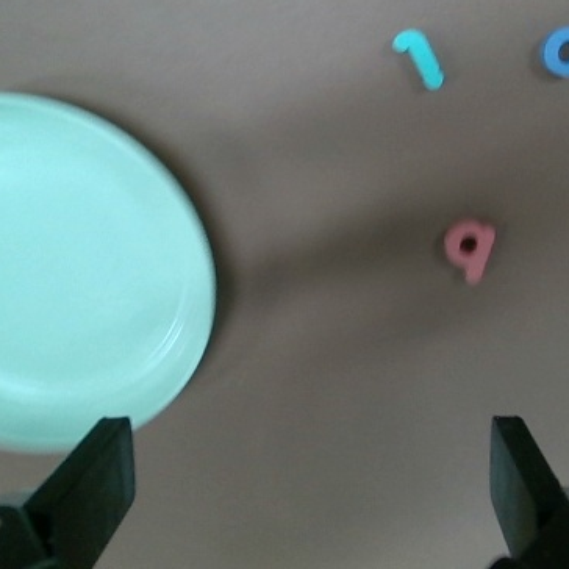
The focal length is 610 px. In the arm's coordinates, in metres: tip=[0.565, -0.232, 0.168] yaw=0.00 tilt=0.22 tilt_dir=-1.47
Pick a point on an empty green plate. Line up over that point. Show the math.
Empty green plate: pixel (21, 264)
Spot straight below the gripper: (325, 218)
Gap right in the image ≈ -0.166 m
Gap up in the image ≈ -0.020 m
Image right, in the arm's axes = (cos(yaw), sin(yaw)) = (cos(0.00), sin(0.00)) = (1.000, 0.000)
Image up, in the arm's axes = (-sin(yaw), cos(yaw)) = (0.000, 1.000)
Move = gap right * image right + gap up * image up = -0.166 * (1.000, 0.000) + (-0.020) * (0.000, 1.000) = (-0.166, -0.020) m
Goal = tip + move = (0.565, -0.232) + (-0.166, -0.020) = (0.399, -0.252) m
Length of the move = sqrt((-0.166)^2 + (-0.020)^2) = 0.167 m
Lined up to begin with (within 0.02 m)? 0.167 >= 0.02, so no
